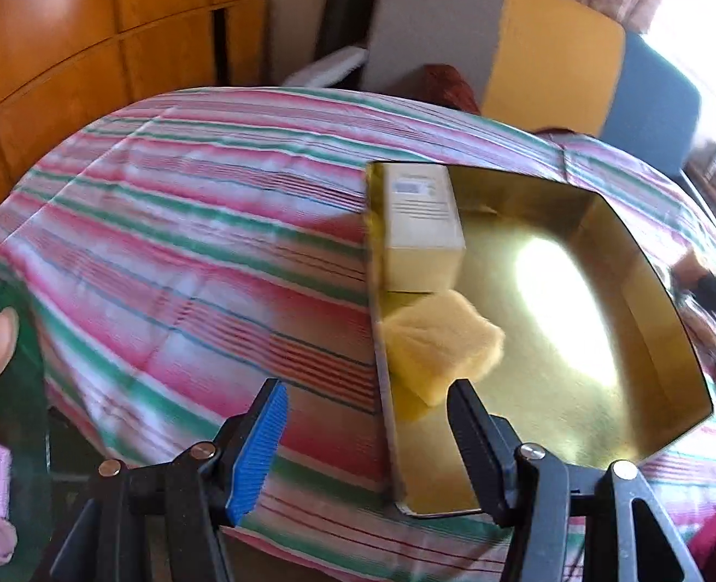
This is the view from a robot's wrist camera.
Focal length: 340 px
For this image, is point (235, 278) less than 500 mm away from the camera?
yes
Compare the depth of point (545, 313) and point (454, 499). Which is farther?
point (545, 313)
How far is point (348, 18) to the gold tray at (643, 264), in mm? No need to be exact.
approximately 1042 mm
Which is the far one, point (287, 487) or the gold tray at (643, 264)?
the gold tray at (643, 264)
